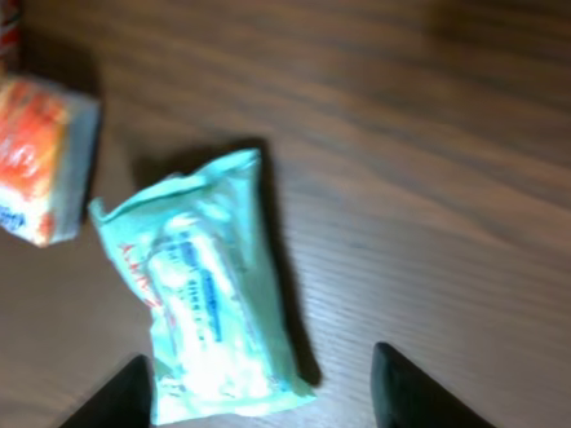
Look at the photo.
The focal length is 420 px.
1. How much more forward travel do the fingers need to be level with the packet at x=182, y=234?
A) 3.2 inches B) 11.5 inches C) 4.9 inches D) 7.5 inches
A
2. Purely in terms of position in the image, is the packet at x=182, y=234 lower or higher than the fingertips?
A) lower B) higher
B
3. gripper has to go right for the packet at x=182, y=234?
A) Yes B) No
B
